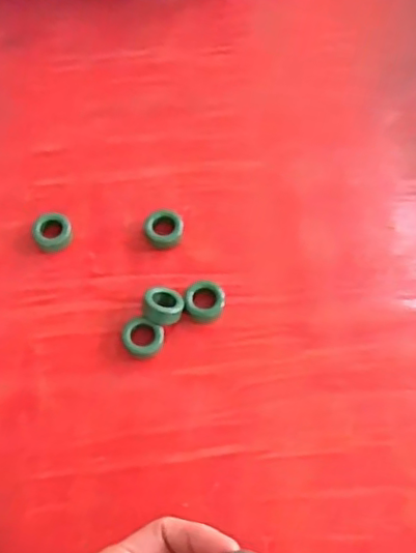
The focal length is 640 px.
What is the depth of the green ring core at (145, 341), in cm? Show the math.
Edges: (120, 338), (164, 338)
Real size ≈ 3.3 cm
Apparent size = 164 - 120 = 44 px
Distance = focal length × real size / apparent size = 640 × 3.3 / 44 = 48.0 cm
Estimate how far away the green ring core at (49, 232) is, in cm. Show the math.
Edges: (30, 232), (72, 232)
Real size ≈ 3.4 cm
Apparent size = 72 - 30 = 42 px
Distance = focal length × real size / apparent size = 640 × 3.4 / 42 = 51.8 cm
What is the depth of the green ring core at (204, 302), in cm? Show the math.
Edges: (204, 280), (204, 324)
Real size ≈ 3.3 cm
Apparent size = 324 - 280 = 44 px
Distance = focal length × real size / apparent size = 640 × 3.3 / 44 = 48.0 cm
